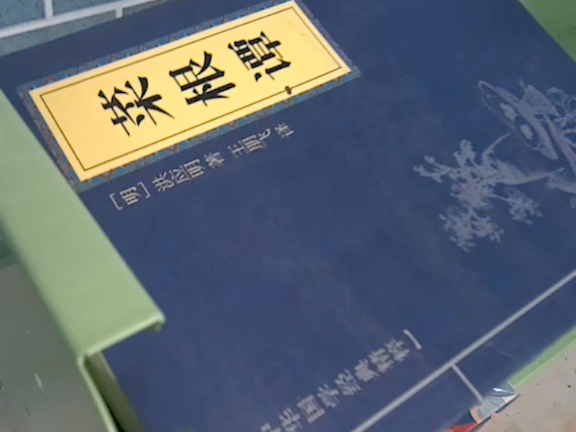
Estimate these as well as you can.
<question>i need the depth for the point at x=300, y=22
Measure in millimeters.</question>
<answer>About 178 millimeters from the camera.</answer>
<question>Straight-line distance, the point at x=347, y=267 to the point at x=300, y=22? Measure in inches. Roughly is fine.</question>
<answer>Roughly 3 inches in a straight line.</answer>
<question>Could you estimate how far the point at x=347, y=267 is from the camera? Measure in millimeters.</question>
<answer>Close to 135 millimeters.</answer>
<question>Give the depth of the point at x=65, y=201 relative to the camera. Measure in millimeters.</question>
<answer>Maybe 76 millimeters.</answer>
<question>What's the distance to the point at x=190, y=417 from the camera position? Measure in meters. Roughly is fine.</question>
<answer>Depth: 0.11 meters.</answer>
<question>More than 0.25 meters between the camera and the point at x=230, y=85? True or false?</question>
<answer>False.</answer>
